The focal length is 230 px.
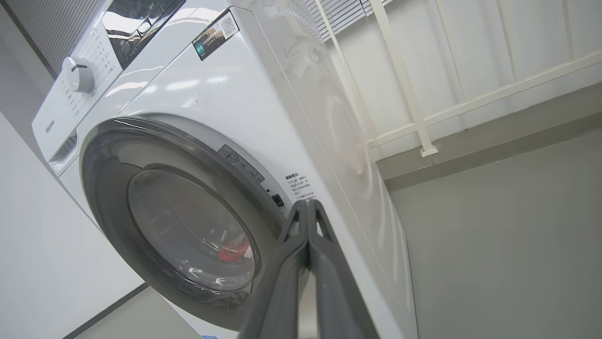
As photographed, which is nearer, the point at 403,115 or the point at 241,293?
the point at 241,293

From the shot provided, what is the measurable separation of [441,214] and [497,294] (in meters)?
0.324

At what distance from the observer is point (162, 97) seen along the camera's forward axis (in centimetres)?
32.1

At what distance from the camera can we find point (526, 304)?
1.497ft

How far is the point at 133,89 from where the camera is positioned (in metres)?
0.332

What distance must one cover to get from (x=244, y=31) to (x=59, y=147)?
1.606ft

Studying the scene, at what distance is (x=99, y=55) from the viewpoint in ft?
1.092

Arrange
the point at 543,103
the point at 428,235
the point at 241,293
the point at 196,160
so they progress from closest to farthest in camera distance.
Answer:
the point at 196,160, the point at 241,293, the point at 428,235, the point at 543,103

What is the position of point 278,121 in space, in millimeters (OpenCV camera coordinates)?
(-28, -58, 282)

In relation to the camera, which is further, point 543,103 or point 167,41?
point 543,103

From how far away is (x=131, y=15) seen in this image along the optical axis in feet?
0.962

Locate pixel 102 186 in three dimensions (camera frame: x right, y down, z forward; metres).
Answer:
(-0.354, 0.030, 0.397)

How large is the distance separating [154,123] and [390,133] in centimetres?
96.0

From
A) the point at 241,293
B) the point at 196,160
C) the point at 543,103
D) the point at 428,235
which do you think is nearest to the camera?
the point at 196,160

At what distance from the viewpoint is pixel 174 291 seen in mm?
493

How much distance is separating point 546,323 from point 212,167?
668 mm

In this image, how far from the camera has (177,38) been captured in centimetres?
27.9

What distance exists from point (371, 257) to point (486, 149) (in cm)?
82.4

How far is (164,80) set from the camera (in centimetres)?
30.9

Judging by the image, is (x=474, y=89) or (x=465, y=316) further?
(x=474, y=89)

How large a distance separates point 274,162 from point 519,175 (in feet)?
2.979

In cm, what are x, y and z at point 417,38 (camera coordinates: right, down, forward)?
(46.3, -51.9, 89.8)

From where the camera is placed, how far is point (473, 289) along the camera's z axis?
540 millimetres
